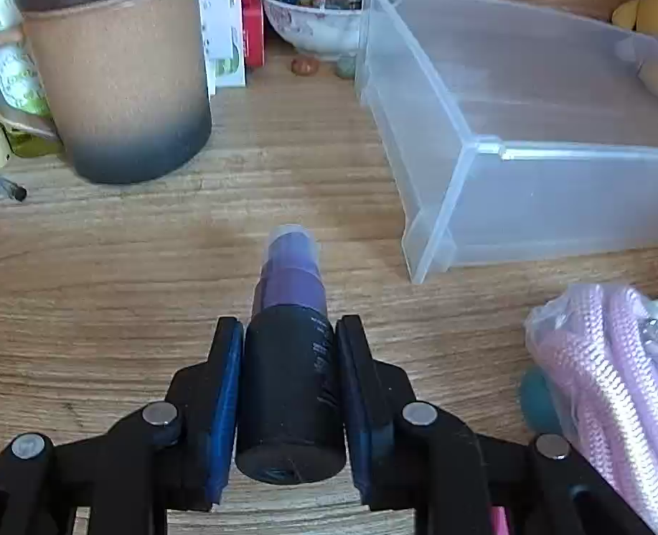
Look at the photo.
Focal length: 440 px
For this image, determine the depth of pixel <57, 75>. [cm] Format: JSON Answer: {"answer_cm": 15.2}
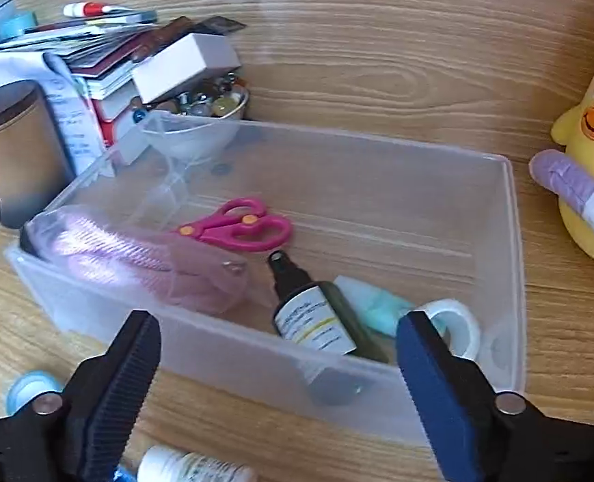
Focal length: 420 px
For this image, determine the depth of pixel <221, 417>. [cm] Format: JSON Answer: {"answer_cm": 20.9}
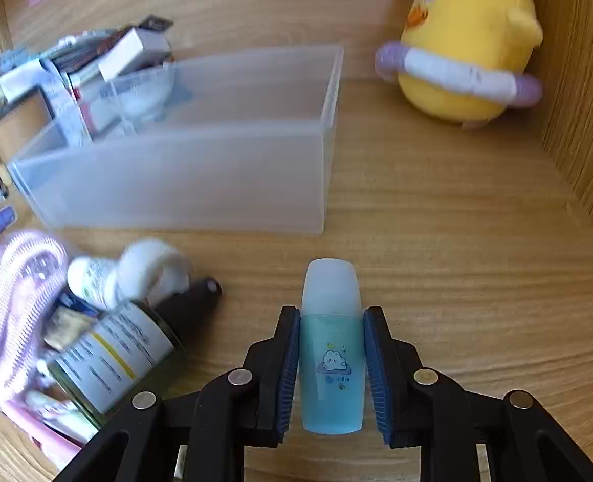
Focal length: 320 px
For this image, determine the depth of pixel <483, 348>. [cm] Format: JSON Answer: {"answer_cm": 12.4}
